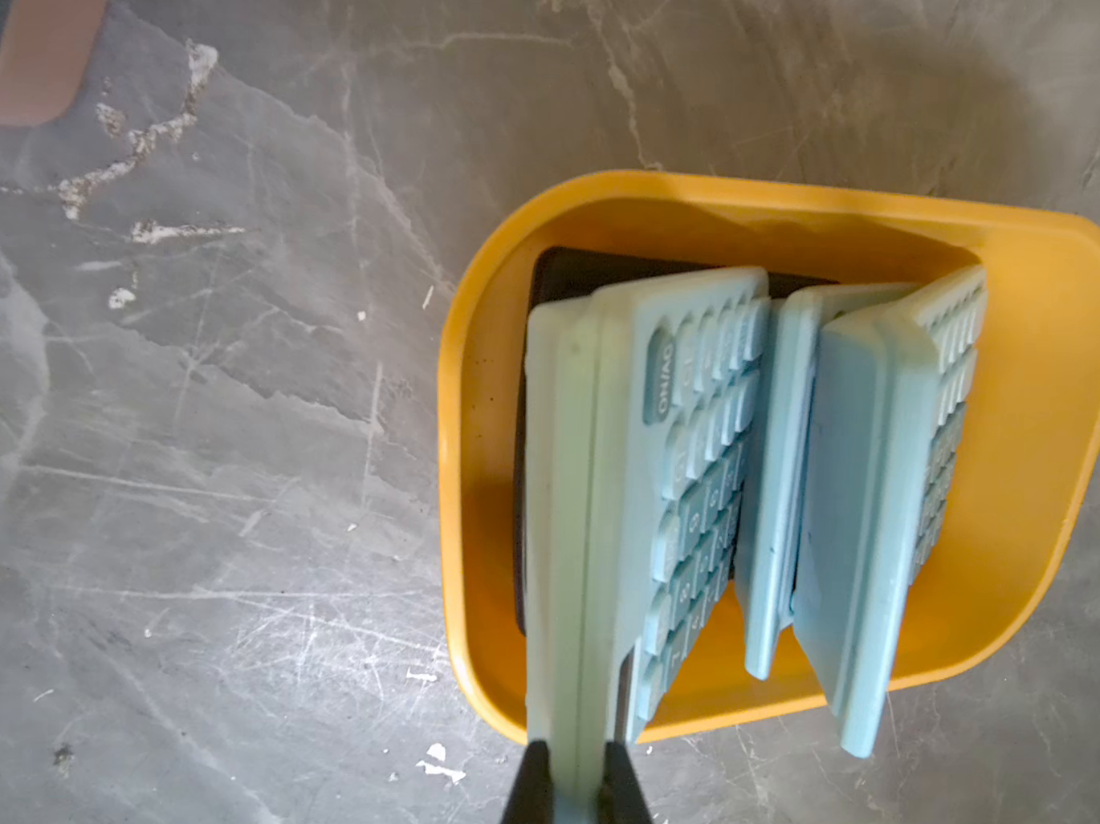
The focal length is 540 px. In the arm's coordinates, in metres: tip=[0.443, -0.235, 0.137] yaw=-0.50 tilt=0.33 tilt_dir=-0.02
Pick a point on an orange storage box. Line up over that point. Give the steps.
Orange storage box: at (644, 209)
Going straight down, the gripper lands at: (470, 498)
Gap right in the picture ≈ 0.042 m
Gap up in the picture ≈ 0.092 m
Picture right, in the arm's axes = (cos(yaw), sin(yaw)) = (cos(-0.50), sin(-0.50)) = (0.878, -0.479)
Picture up, in the arm's axes = (-sin(yaw), cos(yaw)) = (0.479, 0.878)
Move = gap right × picture right + gap up × picture up = 0.042 × (0.878, -0.479) + 0.092 × (0.479, 0.878) = (0.081, 0.061) m
Target = tip + move = (0.443, -0.235) + (0.081, 0.061) = (0.524, -0.174) m
Distance to move = √(0.081² + 0.061²) = 0.101 m
Lined up already (within 0.02 m)? 0.101 ≥ 0.02, so no
